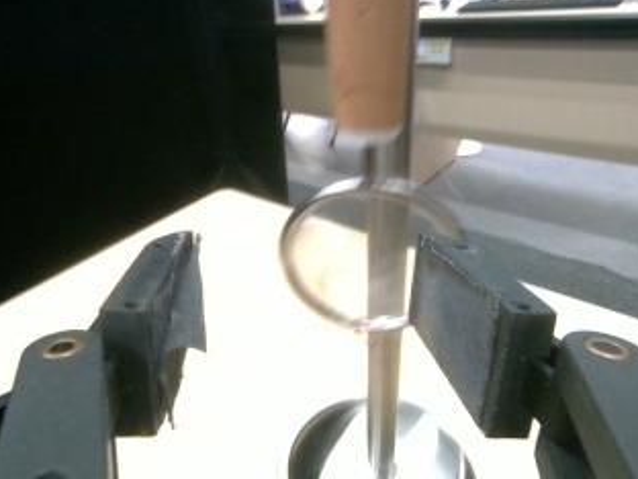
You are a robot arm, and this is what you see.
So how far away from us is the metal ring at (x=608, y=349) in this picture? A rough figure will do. Around 83 mm.
